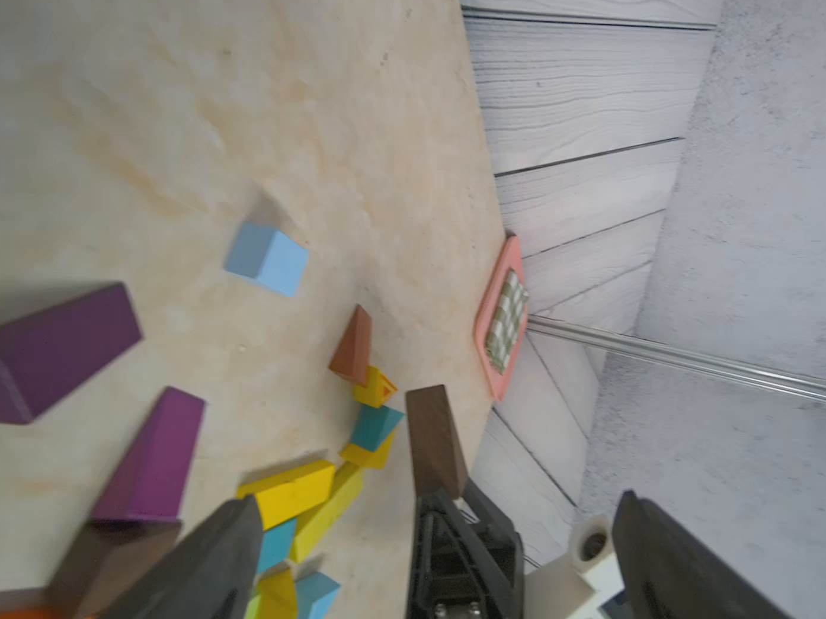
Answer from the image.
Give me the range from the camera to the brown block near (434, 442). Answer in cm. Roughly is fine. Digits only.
23
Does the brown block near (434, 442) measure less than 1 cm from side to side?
No.
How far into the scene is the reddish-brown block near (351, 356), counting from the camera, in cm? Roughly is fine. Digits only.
34
